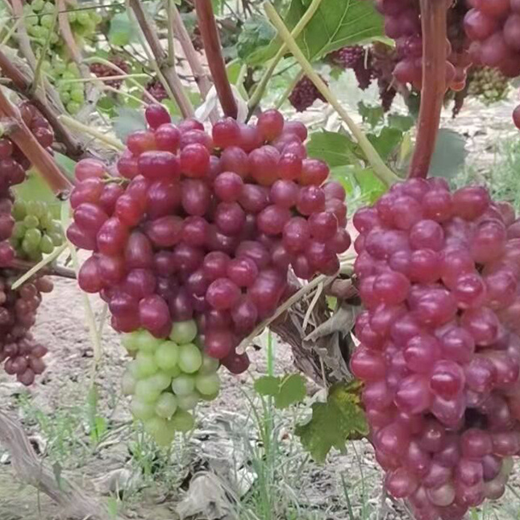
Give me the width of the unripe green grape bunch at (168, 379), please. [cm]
5.5
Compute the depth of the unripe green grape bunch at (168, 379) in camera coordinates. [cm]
77.7
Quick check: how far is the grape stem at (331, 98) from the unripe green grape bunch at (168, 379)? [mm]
190
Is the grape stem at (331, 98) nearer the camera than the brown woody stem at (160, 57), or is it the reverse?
grape stem
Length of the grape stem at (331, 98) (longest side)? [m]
0.126
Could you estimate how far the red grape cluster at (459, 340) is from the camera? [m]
0.677
